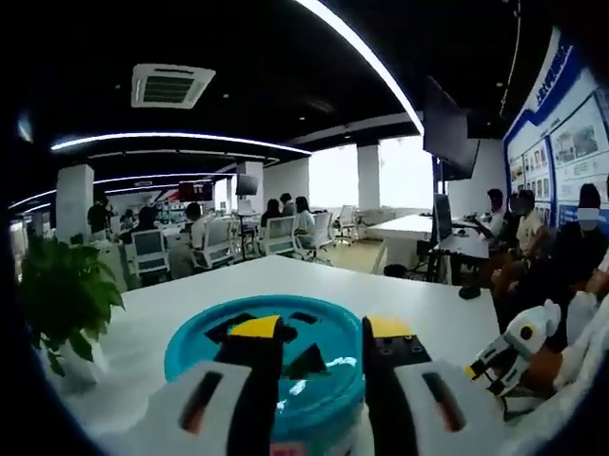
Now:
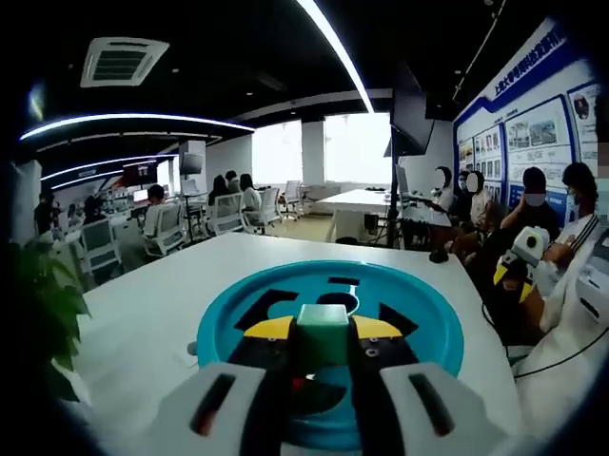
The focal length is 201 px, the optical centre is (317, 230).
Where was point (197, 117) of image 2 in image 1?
[252, 139]
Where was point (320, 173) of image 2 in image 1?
[375, 198]
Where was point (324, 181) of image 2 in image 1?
[380, 206]
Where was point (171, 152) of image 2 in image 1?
[229, 171]
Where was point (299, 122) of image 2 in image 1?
[354, 145]
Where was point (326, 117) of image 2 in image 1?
[381, 140]
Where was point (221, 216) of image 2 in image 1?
[272, 237]
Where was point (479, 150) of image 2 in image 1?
[528, 169]
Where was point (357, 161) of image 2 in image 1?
[411, 185]
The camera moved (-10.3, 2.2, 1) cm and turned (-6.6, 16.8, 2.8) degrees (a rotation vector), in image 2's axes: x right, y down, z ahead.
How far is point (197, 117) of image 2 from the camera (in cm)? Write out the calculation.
In image 1: (252, 139)
Lens distortion: too large to triangulate
Depth ≈ 319.9 cm
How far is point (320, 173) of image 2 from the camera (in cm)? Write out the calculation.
In image 1: (375, 198)
Lens distortion: small
With the camera's turn undone = (375, 198) rotated by (6.6, -16.8, -2.8) degrees = (313, 174)
Disparity in x = 313 - 320 = -7 px, too small to triangulate
Depth ≈ 481.1 cm
